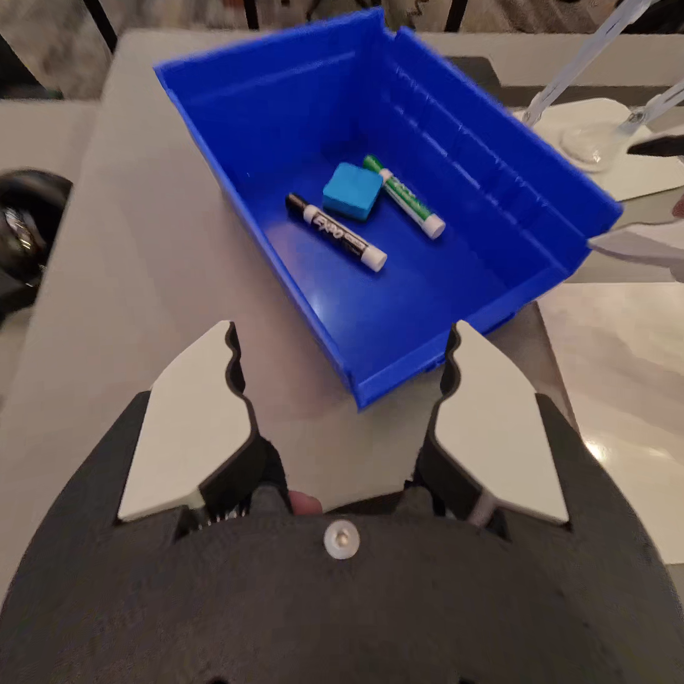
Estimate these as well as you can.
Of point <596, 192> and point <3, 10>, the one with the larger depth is point <3, 10>.
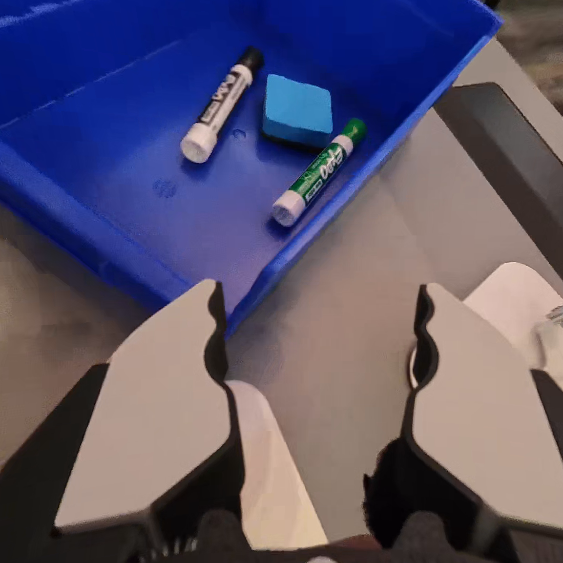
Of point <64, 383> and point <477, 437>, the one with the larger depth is point <64, 383>.
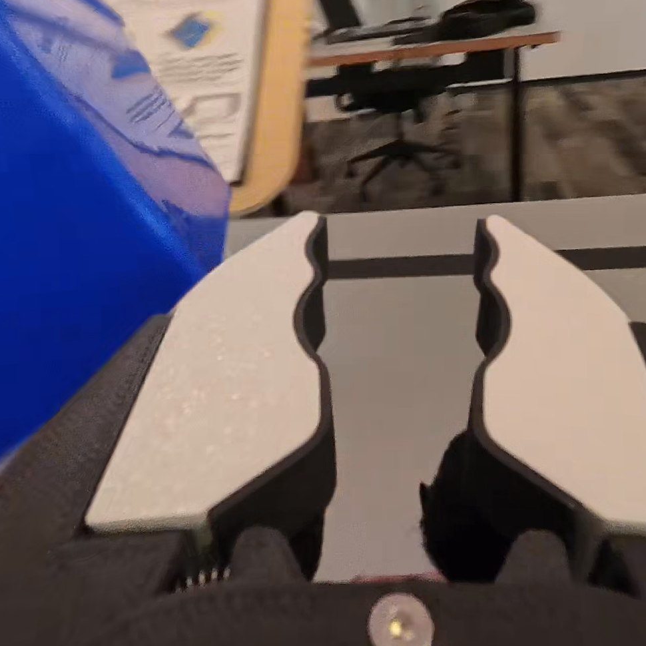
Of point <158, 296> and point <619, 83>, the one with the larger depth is point <619, 83>.
